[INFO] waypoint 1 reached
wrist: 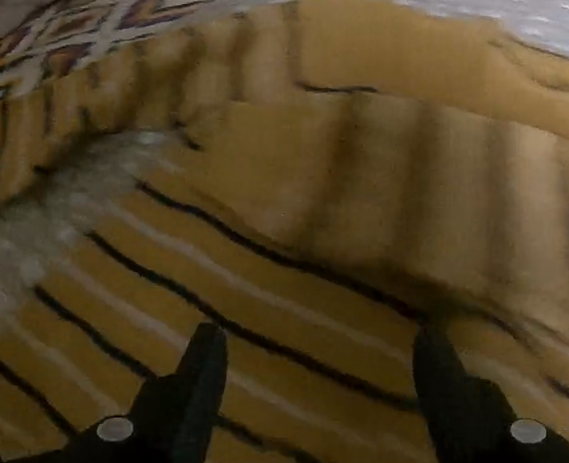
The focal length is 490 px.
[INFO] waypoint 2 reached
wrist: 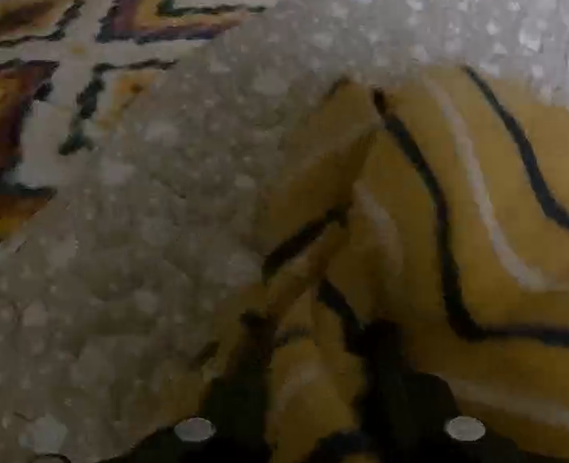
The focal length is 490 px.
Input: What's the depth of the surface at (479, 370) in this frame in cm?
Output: 11.2 cm
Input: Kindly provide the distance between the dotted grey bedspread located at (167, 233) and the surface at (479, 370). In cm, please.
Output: 11.1 cm
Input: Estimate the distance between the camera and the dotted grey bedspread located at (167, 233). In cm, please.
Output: 16.9 cm
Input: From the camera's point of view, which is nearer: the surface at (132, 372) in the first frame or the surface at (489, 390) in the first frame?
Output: the surface at (489, 390) in the first frame
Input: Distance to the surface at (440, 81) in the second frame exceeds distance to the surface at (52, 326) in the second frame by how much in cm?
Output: 2.3 cm
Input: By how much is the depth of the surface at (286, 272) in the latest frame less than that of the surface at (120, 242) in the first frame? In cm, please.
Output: 9.1 cm
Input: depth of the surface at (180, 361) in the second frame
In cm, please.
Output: 14.5 cm
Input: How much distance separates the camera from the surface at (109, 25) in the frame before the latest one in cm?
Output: 41.3 cm
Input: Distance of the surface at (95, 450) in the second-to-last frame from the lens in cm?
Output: 7.4 cm
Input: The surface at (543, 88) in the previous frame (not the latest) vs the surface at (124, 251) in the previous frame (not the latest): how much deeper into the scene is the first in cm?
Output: 5.4 cm
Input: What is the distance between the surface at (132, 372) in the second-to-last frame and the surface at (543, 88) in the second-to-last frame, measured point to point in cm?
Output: 29.6 cm
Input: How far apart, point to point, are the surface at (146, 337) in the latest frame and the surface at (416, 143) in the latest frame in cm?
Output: 10.4 cm
